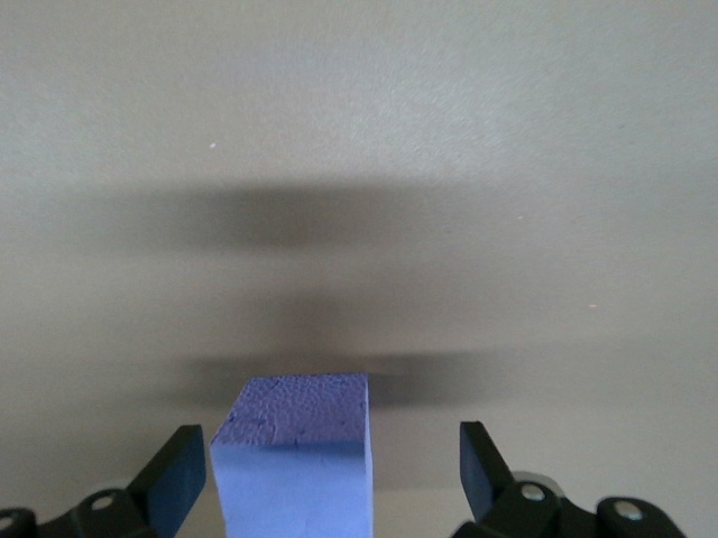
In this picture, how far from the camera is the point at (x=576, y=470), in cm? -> That's 23.0 centimeters.
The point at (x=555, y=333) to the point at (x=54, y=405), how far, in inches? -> Best guess: 10.3 inches.
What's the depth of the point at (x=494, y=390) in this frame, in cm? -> The point at (x=494, y=390) sits about 22.0 centimeters away.
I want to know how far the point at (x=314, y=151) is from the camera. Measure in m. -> The depth is 0.194 meters.
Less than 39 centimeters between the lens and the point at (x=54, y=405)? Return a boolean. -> True
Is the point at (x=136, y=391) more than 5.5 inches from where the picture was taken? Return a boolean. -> True
